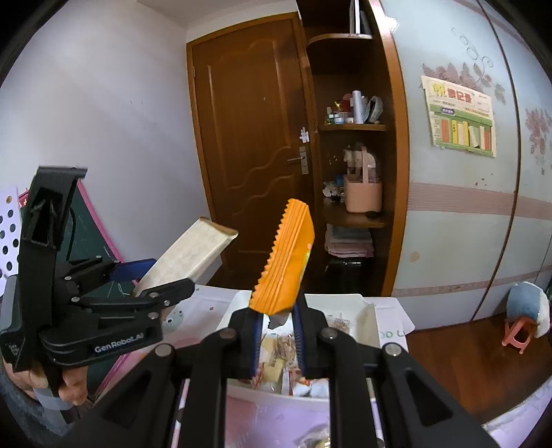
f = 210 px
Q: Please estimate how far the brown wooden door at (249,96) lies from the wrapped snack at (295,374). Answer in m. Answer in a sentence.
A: Taking depth into account, the brown wooden door at (249,96) and the wrapped snack at (295,374) are 1.544 meters apart.
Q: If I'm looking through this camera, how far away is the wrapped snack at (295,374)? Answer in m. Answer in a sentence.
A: The wrapped snack at (295,374) is at a depth of 0.326 meters.
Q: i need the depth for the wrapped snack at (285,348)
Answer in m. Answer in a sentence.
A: The range from the camera to the wrapped snack at (285,348) is 0.372 meters.
